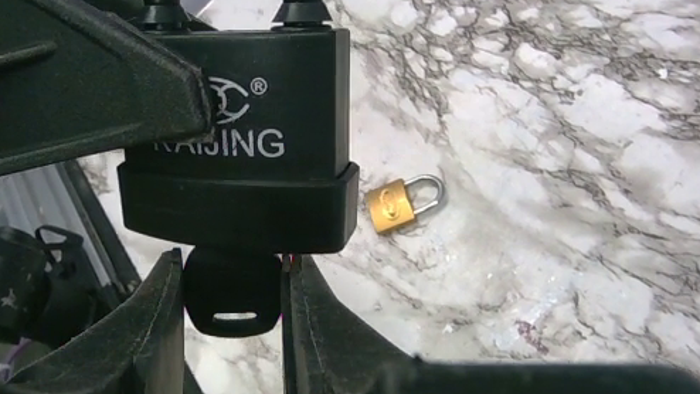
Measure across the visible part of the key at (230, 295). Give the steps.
True size ~ 2.1 cm
Edges: (227, 336), (235, 253)
Size in pixels = sqrt((235 - 227)**2 + (336 - 253)**2) = 83 px
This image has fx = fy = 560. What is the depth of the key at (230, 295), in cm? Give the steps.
Distance from the camera = focal length * true size / size in pixels = 560 * 2.1 / 83 = 14.2 cm
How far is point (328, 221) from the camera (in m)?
0.118
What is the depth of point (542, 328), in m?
0.339
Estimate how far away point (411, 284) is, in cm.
39.5
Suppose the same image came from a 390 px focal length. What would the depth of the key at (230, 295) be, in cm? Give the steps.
Distance from the camera = focal length * true size / size in pixels = 390 * 2.1 / 83 = 9.9 cm
